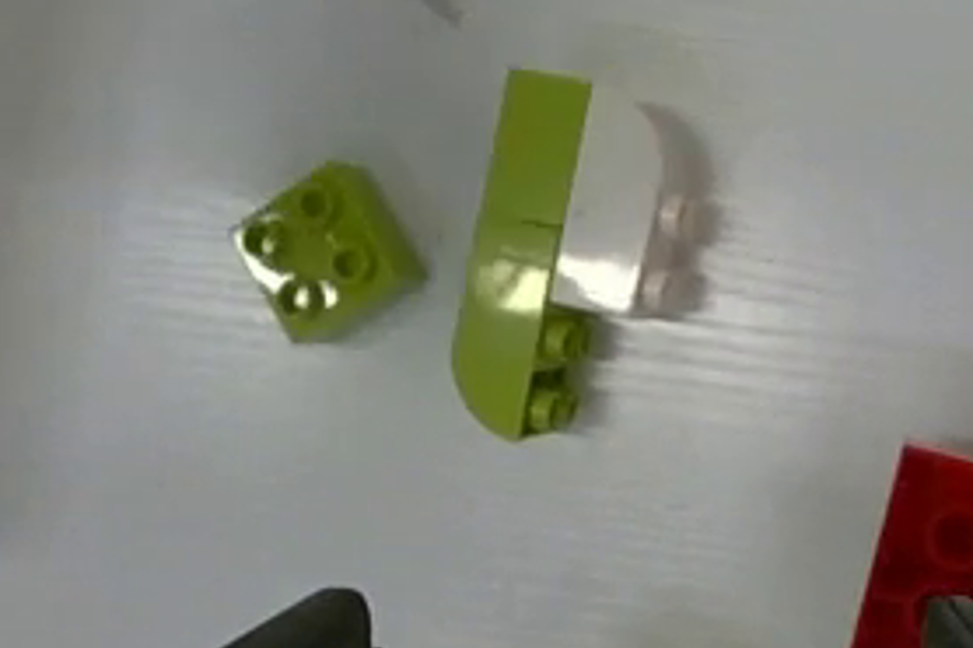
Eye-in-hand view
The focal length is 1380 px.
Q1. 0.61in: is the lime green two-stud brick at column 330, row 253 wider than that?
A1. Yes.

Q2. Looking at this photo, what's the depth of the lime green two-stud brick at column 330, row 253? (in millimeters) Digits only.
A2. 317

